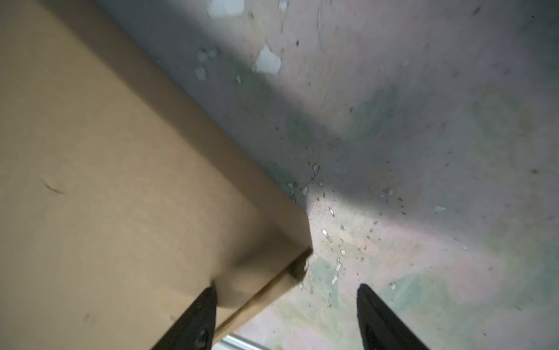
In the end effector frame, what up/down move lines me up with the cardboard at (140,209)? No need to be exact.
Answer: up 36 millimeters
Could you tell me how far to the left or right the cardboard at (140,209) is from the fingers? No need to be exact.
Answer: left 66 millimeters
Going 39 millimeters along the direction the fingers point: short of the cardboard at (140,209) still? Return a boolean.
Answer: false
